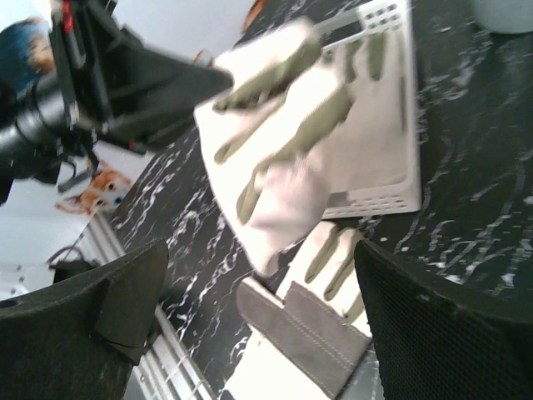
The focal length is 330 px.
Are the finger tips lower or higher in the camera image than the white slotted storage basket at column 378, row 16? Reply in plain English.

In the camera image, the finger tips appear lower than the white slotted storage basket at column 378, row 16.

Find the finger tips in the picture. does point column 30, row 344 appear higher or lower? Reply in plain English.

In the picture, point column 30, row 344 appears lower than the finger tips.

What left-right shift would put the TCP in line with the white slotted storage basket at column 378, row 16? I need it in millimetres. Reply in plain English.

With respect to the gripper tips, the lateral displacement of the white slotted storage basket at column 378, row 16 is 156 millimetres to the right.

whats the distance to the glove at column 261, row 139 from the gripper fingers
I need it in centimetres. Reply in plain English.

From the fingertips, the distance to the glove at column 261, row 139 comes to 6.1 centimetres.

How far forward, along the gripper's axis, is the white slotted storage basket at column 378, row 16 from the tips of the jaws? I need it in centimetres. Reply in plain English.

The white slotted storage basket at column 378, row 16 lies ahead of the gripper tips, along the gripper axis, by 40.7 centimetres.

